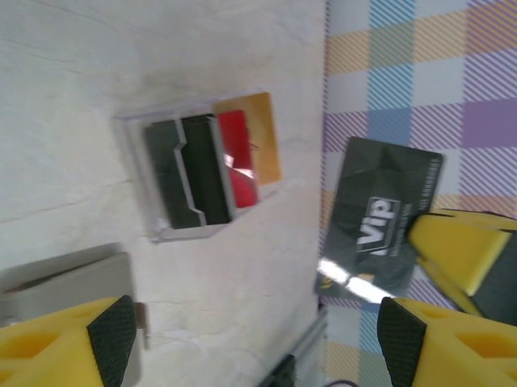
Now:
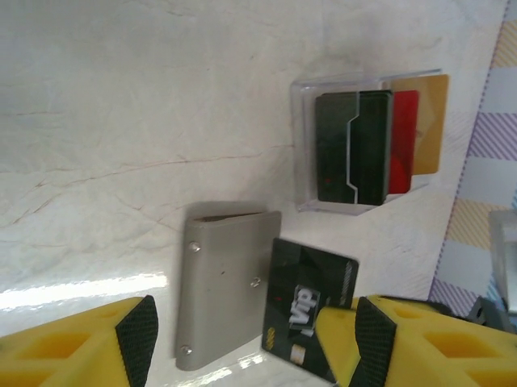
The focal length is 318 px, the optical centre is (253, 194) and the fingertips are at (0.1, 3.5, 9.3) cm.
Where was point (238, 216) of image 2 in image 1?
[70, 271]
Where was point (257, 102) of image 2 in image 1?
[70, 144]
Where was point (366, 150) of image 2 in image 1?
[202, 173]
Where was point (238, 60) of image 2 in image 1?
[33, 103]
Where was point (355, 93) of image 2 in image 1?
[174, 121]
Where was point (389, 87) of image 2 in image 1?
[211, 110]
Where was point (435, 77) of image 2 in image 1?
[258, 96]
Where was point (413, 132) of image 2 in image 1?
[248, 148]
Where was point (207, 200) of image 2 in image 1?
[25, 262]
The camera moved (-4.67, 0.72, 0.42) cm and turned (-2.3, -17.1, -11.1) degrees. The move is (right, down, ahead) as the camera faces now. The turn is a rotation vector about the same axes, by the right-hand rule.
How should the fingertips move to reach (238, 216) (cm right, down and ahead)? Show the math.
Match in image 1: (70, 271)
Lens distortion: small
Corrected for the turn = (70, 271) rotated by (2.3, 17.1, 11.1) degrees = (172, 226)
Shift in x = 172 - 238 = -66 px
Pixels from centre = 172 - 253 = -81 px
Depth = (focal length · move right - pixels from centre · move ahead) / shift = (318 · (-4.67) - (-81) · 0.42) / (-66) = (-1485.06 - (-34.02)) / (-66) = -1451.04 / (-66) = 22.0 cm
Right of the camera = (x - centre x) · depth / focal length = (238 - 253) · 22.0 / 318 = -1.0 cm
Down from the camera = (y - centre y) · depth / focal length = (216 - 194) · 22.0 / 318 = 1.5 cm
Offset = (right, down, depth) - fingertips = (-1.0, 1.5, 22.0) - (0.1, 3.5, 9.3) = (-1.1, -2.0, 12.7) cm
Between the fingers? no
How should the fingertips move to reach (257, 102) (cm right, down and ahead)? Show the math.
Match in image 1: (70, 144)
Lens distortion: small
Corrected for the turn = (70, 144) rotated by (2.3, 17.1, 11.1) degrees = (192, 115)
Shift in x = 192 - 257 = -65 px
Pixels from centre = 192 - 253 = -61 px
Depth = (focal length · move right - pixels from centre · move ahead) / shift = (318 · (-4.67) - (-61) · 0.42) / (-65) = (-1485.06 - (-25.62)) / (-65) = -1459.44 / (-65) = 22.5 cm
Right of the camera = (x - centre x) · depth / focal length = (257 - 253) · 22.5 / 318 = 0.3 cm
Down from the camera = (y - centre y) · depth / focal length = (102 - 194) · 22.5 / 318 = -6.5 cm
Offset = (right, down, depth) - fingertips = (0.3, -6.5, 22.5) - (0.1, 3.5, 9.3) = (0.2, -10.0, 13.2) cm
Between the fingers? no
